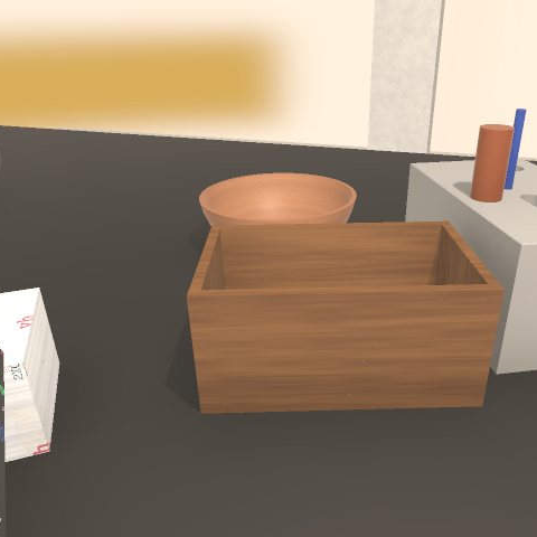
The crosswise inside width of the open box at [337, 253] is 6.9 cm.
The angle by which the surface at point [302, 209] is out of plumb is 39 degrees.
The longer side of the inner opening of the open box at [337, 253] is 12.0 cm.
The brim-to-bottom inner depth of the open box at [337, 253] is 5.7 cm.
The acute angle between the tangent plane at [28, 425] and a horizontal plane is 90 degrees.
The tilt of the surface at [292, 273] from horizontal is 90 degrees.
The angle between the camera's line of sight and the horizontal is 26 degrees.
